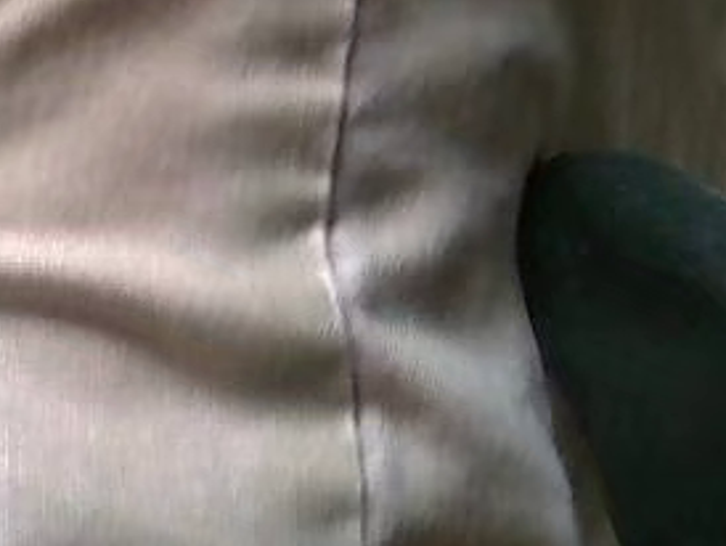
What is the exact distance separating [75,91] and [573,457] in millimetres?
52

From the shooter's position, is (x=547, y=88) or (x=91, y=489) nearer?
(x=91, y=489)

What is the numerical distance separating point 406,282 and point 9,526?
3.4 cm

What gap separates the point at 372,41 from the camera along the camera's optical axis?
8.2 cm

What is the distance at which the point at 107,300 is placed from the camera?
0.255ft

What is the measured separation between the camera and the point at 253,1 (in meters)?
0.080

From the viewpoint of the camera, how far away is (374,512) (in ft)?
0.256

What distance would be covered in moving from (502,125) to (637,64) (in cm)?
2.4

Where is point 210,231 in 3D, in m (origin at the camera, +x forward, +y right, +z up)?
(0.079, -0.011, 0.003)

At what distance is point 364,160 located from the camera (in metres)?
0.082

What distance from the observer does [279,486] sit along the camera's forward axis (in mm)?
76

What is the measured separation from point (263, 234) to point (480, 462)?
0.024 metres

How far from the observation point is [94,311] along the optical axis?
3.07 inches

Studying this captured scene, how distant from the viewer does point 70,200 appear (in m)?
0.080

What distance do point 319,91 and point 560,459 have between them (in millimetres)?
37

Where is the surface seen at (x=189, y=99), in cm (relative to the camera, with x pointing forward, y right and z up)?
(8.0, -1.3, 1.3)

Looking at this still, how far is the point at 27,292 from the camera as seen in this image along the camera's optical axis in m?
0.079

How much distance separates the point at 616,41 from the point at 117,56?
1.92 inches

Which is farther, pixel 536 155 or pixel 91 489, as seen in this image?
pixel 536 155

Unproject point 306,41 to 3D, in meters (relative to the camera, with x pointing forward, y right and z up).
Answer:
(0.080, -0.004, 0.018)
